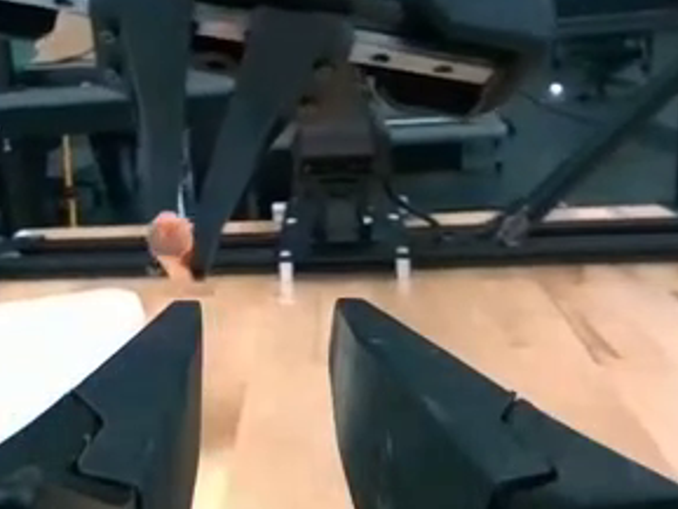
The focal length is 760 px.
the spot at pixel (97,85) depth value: 1.14 m
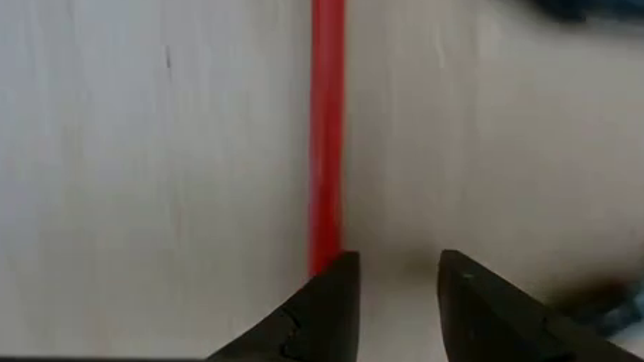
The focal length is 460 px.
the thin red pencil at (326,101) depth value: 0.11 m
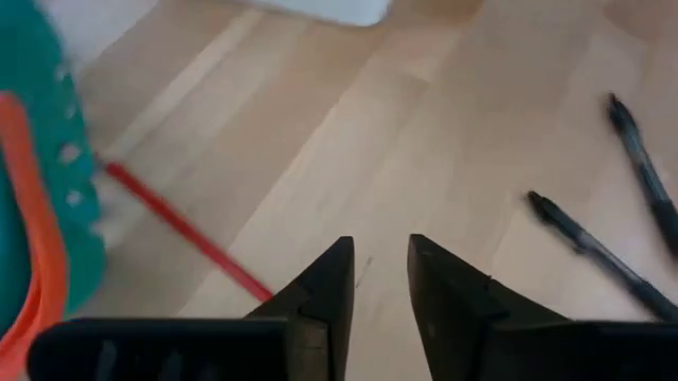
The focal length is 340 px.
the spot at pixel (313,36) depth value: 0.25 m
